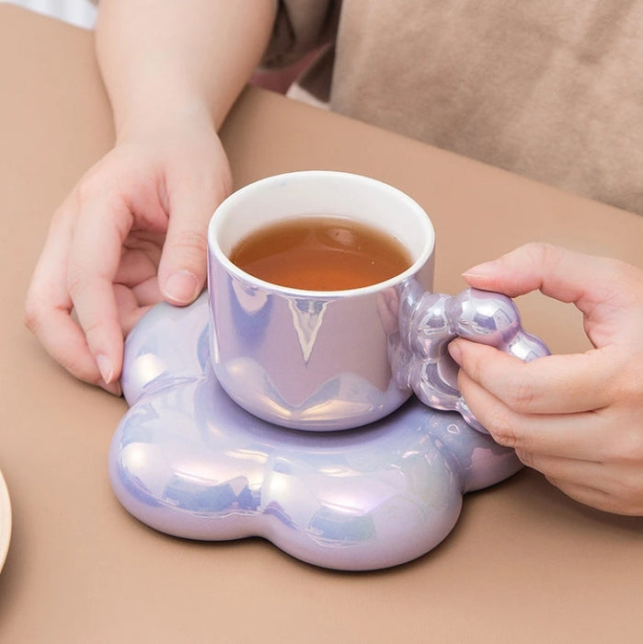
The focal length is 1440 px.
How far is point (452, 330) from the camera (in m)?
0.519
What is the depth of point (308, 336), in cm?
51.4
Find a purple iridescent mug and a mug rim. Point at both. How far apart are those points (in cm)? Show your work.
Purple iridescent mug: pixel (343, 325), depth: about 51.2 cm
Mug rim: pixel (304, 292), depth: about 50.5 cm
Difference in the image plane: about 1.8 cm
Depth difference = 51.2 - 50.5 = 0.7 cm
Distance = sqrt(difference in the image plane^2 + depth difference^2) = sqrt(1.8^2 + 0.7^2) = 1.9 cm
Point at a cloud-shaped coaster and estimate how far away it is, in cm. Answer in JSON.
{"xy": [283, 466], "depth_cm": 53.2}
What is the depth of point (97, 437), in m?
0.575
